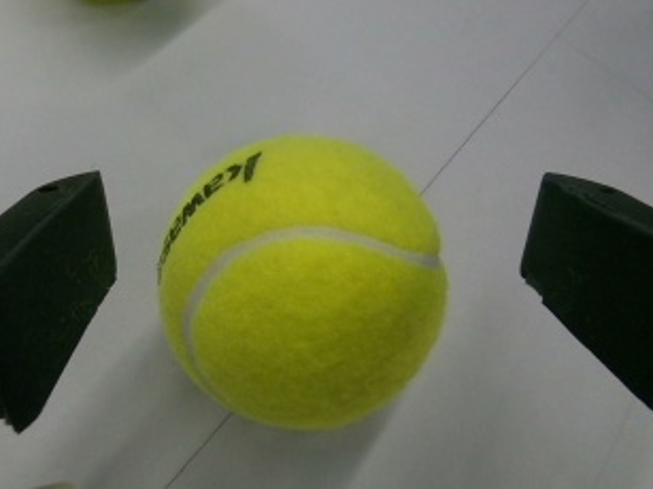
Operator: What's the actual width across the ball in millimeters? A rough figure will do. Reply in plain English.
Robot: 58mm
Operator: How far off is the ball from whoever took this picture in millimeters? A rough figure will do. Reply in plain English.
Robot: Around 80mm.
